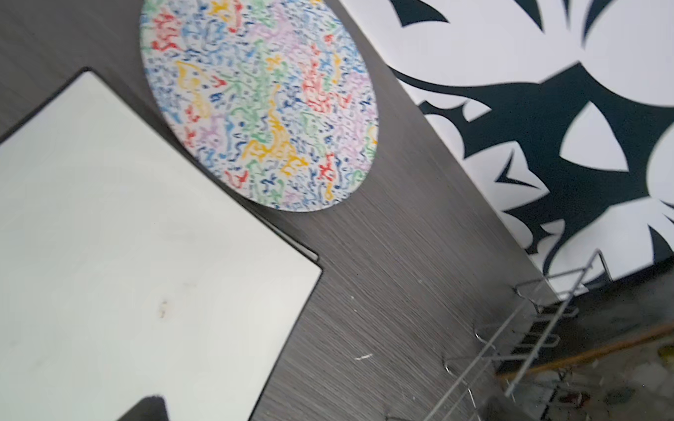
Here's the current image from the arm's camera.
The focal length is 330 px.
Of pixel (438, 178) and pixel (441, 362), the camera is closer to pixel (441, 362).
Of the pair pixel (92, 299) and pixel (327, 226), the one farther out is pixel (327, 226).
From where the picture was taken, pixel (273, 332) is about 24.4 centimeters away.
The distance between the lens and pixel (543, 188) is 55.8 centimeters.
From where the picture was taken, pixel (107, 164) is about 20.7 centimeters away.
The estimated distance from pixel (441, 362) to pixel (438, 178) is 23.4 centimeters.
